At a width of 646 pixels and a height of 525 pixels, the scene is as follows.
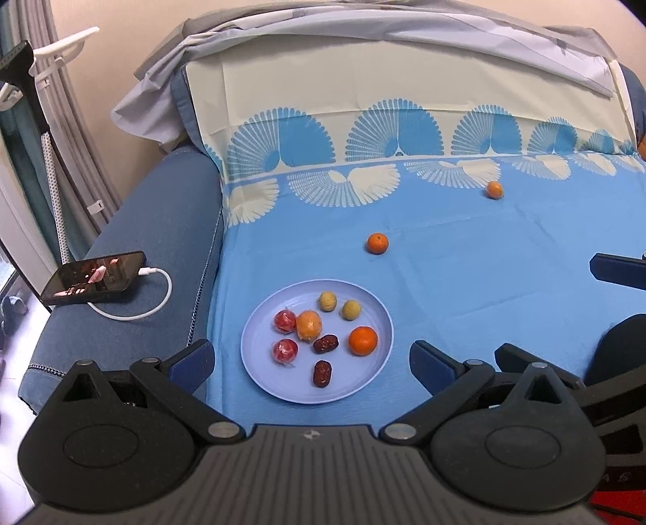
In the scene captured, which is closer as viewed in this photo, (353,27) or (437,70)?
(353,27)

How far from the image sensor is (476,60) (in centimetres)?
59.4

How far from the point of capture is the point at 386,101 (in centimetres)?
66.5

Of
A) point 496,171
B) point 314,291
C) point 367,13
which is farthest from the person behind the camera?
point 496,171

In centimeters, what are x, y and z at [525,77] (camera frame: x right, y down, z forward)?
(64.7, -59.0, 60.4)

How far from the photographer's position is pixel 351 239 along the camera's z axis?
570mm

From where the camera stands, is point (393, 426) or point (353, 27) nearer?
point (393, 426)

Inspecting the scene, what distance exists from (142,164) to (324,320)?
89.2 centimetres

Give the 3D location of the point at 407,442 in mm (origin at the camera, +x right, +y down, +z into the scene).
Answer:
(20, 38, 55)

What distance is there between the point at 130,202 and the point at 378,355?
1.691 ft

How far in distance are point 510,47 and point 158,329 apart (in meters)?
1.071

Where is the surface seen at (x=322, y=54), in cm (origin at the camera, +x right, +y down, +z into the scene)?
(2.0, -52.2, 59.5)

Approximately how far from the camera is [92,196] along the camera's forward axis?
0.684 meters

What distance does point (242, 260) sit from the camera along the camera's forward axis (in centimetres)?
56.1

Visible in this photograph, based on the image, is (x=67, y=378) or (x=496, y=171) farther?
(x=496, y=171)

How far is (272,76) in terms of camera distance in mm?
614

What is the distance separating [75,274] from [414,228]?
58.4cm

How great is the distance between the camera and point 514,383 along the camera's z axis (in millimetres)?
77

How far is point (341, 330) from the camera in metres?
0.411

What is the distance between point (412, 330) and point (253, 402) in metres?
0.233

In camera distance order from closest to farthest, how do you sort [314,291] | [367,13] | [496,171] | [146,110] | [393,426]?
[393,426], [314,291], [367,13], [146,110], [496,171]

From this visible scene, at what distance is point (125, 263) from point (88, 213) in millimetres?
602

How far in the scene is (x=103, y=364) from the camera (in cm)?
23.9
